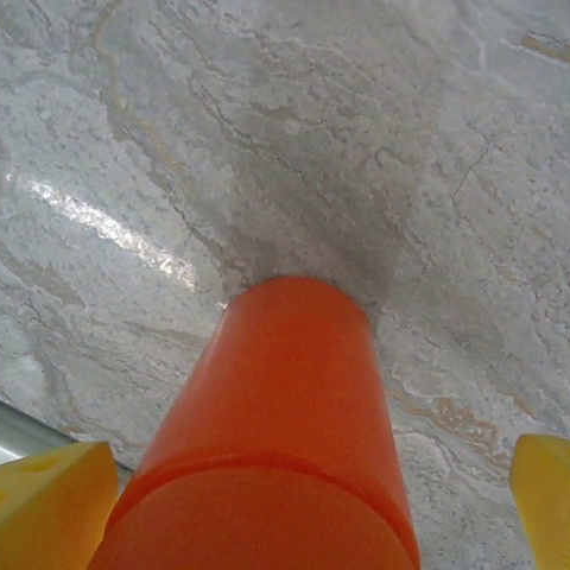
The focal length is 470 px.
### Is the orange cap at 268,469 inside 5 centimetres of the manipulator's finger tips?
yes

